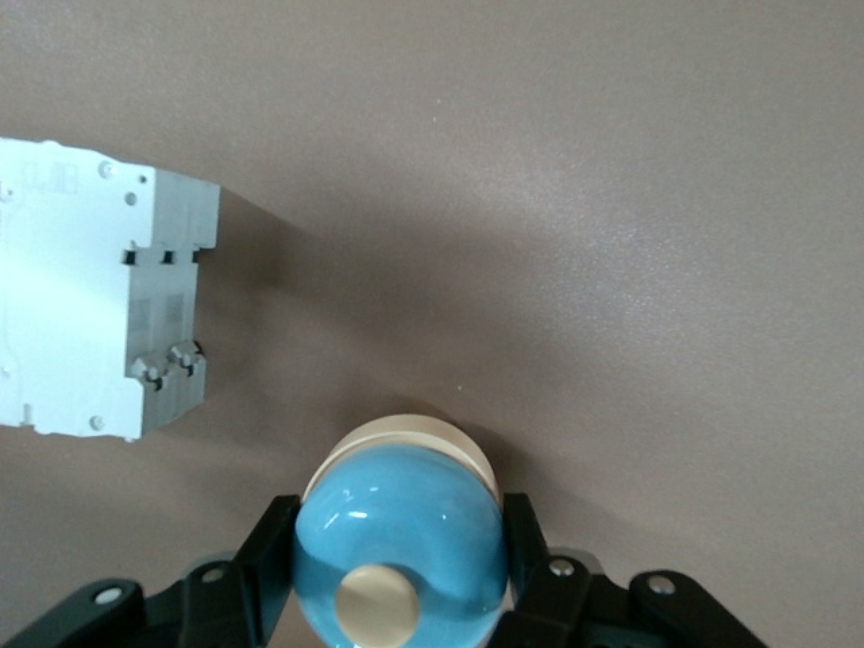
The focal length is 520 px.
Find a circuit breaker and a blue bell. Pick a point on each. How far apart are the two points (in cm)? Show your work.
Circuit breaker: pixel (96, 290), depth ≈ 13.6 cm
Blue bell: pixel (401, 547), depth ≈ 12.0 cm
Offset in the image plane ≈ 10.1 cm
Depth offset = 13.6 - 12.0 = 1.6 cm
Distance = √(offset in the image plane² + depth offset²) = √(10.1² + 1.6²) = 10.2 cm
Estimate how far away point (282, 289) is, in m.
0.167
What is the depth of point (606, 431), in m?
0.167
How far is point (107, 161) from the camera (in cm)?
13.1
